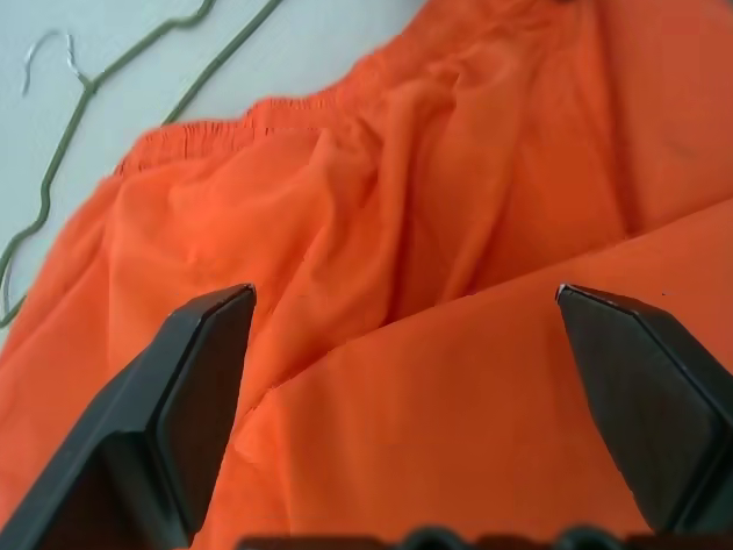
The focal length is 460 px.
### Estimate the depth separation of point <546, 311> relative to point <602, 398>.
Seen from the camera, point <546, 311> lies further off than point <602, 398> by about 21mm.

### Estimate the distance between the camera and point <718, 421>.
From where the picture was taken, point <718, 421> is about 61mm away.

### Measure how much further back point <393, 292> is relative to point <728, 469>.
Point <393, 292> sits deeper in the scene than point <728, 469>, by 75mm.

### Tell me which of point <214, 429> and point <275, 115> is more distant from the lens.
As for point <214, 429> and point <275, 115>, the farther away is point <275, 115>.

